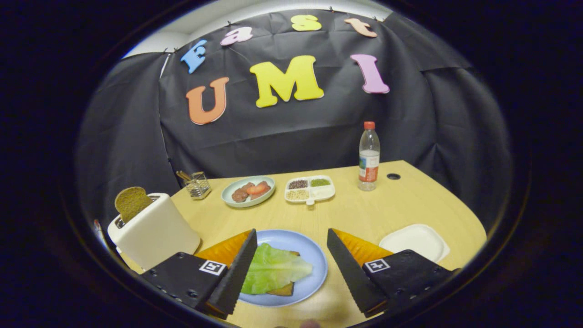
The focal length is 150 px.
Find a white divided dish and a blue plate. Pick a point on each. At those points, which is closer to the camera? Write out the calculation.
White divided dish: at (320, 192), depth ≈ 44.0 cm
Blue plate: at (284, 239), depth ≈ 25.7 cm
Depths: 25.7 < 44.0
Closer to the camera: blue plate
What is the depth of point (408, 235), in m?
0.19
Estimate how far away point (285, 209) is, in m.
0.40
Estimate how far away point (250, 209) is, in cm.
41.5
